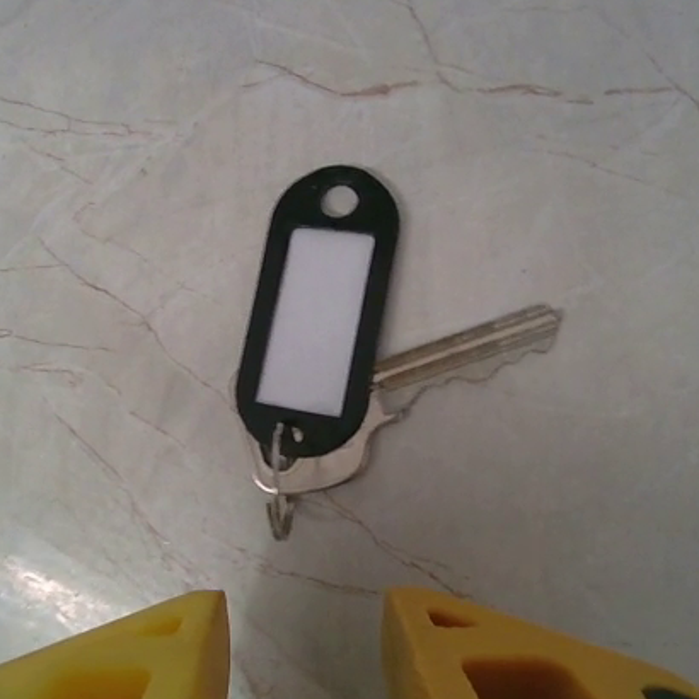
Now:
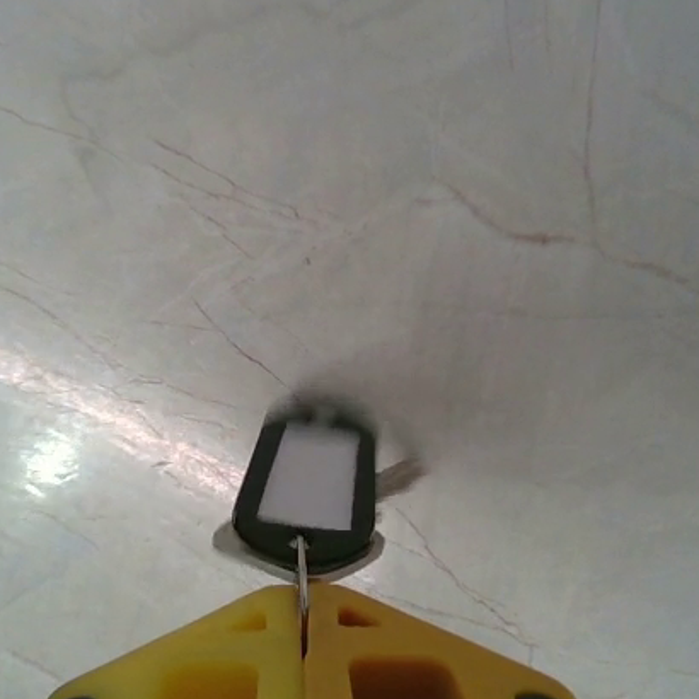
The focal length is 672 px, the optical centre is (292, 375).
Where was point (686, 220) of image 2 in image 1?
[539, 30]
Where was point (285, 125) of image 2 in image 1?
[111, 53]
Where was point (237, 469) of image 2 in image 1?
[90, 417]
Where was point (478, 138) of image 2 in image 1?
[294, 13]
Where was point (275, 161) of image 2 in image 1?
[104, 86]
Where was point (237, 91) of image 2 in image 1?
[67, 36]
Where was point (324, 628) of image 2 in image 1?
on the gripper
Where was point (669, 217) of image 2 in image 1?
[518, 32]
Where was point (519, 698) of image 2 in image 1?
on the gripper
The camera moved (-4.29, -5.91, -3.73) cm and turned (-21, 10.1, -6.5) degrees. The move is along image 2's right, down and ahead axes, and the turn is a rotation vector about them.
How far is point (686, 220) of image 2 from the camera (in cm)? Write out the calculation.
Same point in image 1: (539, 30)
Lens distortion: small
Without the rotation = (539, 30) rotated by (21, -10.1, 6.5) degrees = (525, -298)
Parallax in y = -298 - 220 = -518 px
Pixels from centre = -298 - 375 = -673 px
Depth = (focal length · move down - pixels from centre · move ahead) / parallax = (672 · (-5.91) - (-673) · (-3.73)) / (-518) = (-3971.52 - 2510.29) / (-518) = -6481.81 / (-518) = 12.5 cm
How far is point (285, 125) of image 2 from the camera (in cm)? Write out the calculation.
Same point in image 1: (111, 53)
Lens distortion: small
Without the rotation = (111, 53) rotated by (21, -10.1, 6.5) degrees = (-40, -421)
Parallax in y = -421 - 125 = -546 px
Pixels from centre = -421 - 375 = -796 px
Depth = (focal length · move down - pixels from centre · move ahead) / parallax = (672 · (-5.91) - (-796) · (-3.73)) / (-546) = (-3971.52 - 2969.08) / (-546) = -6940.6 / (-546) = 12.7 cm
